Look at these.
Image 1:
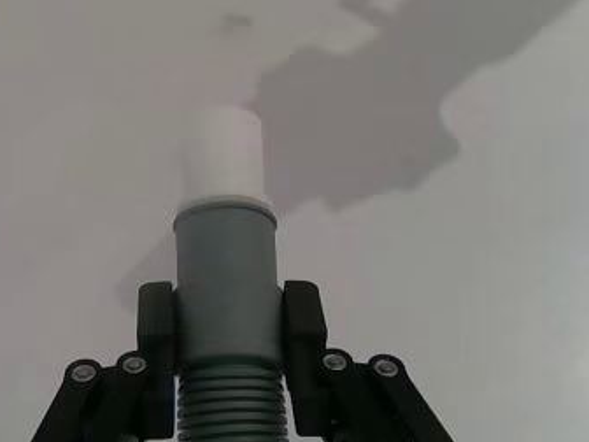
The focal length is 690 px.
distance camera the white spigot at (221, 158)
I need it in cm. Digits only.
17.6
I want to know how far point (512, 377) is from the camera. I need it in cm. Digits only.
27.0
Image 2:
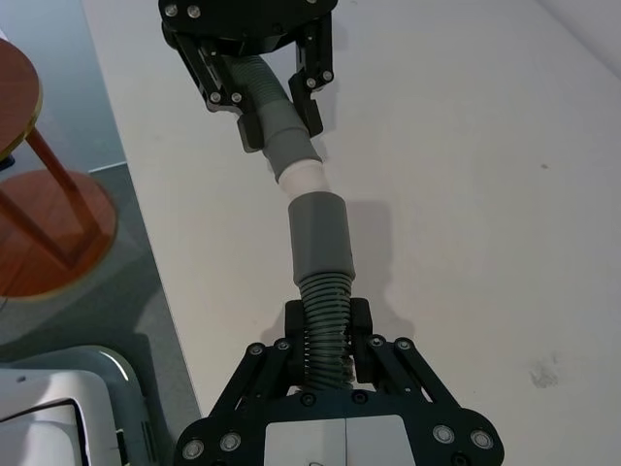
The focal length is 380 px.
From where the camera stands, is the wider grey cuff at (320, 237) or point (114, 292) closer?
wider grey cuff at (320, 237)
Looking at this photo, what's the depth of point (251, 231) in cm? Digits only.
26.4
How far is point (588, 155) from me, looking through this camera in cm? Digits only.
32.4
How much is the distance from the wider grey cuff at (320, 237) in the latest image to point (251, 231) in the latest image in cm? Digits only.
11.0
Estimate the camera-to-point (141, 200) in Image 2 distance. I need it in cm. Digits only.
27.0
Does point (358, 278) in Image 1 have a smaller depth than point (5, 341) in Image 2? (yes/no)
yes
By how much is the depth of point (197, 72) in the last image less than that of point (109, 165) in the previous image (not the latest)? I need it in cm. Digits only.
16.0
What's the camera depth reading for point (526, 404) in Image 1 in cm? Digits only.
26.4
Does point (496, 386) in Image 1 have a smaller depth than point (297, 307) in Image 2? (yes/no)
no
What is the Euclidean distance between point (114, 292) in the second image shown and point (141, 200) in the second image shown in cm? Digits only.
78.2
